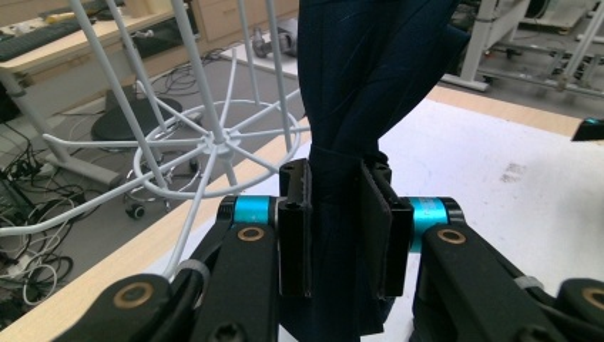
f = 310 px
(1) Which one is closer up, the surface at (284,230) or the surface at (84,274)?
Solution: the surface at (284,230)
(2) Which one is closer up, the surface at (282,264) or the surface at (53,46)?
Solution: the surface at (282,264)
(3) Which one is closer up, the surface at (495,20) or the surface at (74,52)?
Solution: the surface at (74,52)
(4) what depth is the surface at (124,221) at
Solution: about 127.6 centimetres
